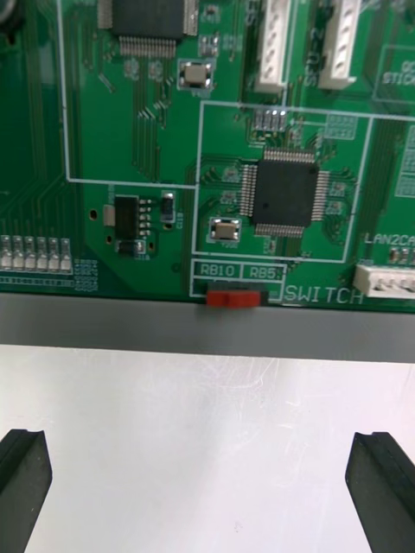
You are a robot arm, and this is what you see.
Is the spot at (x=307, y=429) less than 5 inches from the camera? (yes/no) No
Looking at this photo, is the spot at (x=331, y=379) or the spot at (x=301, y=136) farther from where the picture was taken? The spot at (x=331, y=379)
What's the as-the-crow-flies distance from the spot at (x=331, y=379) to the spot at (x=110, y=451)? Around 6.7 inches
What depth would a depth sensor at the camera report for the spot at (x=118, y=335)? Around 2.5 inches
Range to the spot at (x=110, y=451)? Around 10.0 inches
